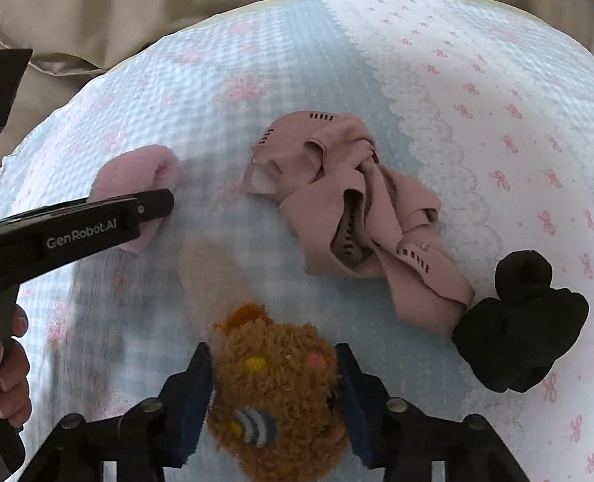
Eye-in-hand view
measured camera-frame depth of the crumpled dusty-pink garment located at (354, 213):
11.7 centimetres
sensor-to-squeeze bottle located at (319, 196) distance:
No squeeze bottle visible
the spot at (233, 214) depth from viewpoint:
16.0 centimetres
